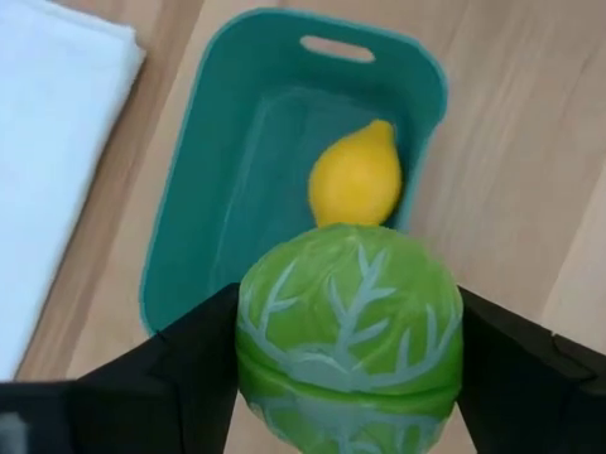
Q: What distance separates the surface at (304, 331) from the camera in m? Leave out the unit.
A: 0.075
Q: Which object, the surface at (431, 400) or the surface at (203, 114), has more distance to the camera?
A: surface at (203, 114)
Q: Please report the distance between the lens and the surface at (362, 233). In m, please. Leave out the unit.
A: 0.083
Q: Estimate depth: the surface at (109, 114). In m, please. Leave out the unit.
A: 0.230
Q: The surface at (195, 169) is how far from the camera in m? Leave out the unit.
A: 0.185
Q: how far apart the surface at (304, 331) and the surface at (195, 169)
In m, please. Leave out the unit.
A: 0.129
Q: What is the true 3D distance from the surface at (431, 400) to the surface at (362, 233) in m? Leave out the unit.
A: 0.034
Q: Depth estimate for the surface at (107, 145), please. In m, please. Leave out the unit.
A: 0.241
